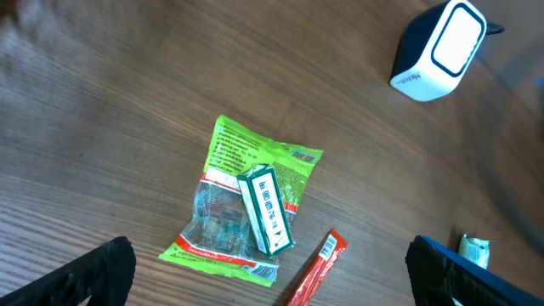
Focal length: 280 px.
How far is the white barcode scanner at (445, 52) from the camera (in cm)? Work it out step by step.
Real span: about 10.1 cm
Opposite edges: (406, 31), (467, 65)
Apparent span = sqrt((467 - 406)^2 + (65 - 31)^2) = 70 px
Depth = focal length * real span / apparent span = 280 * 10.1 / 70 = 40.4 cm
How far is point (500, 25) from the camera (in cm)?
45.8
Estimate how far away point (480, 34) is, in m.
0.390
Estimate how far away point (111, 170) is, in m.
0.271
